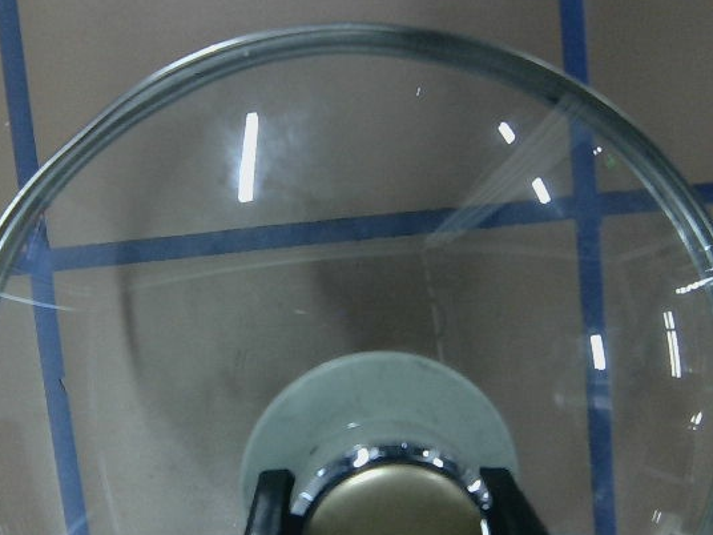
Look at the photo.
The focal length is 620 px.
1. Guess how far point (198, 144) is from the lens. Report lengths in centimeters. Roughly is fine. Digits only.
23
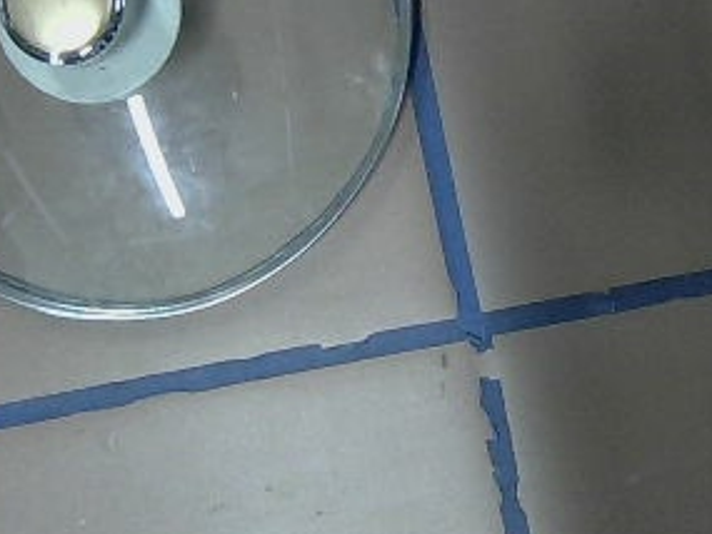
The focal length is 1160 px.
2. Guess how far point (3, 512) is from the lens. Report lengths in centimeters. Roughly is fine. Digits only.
49
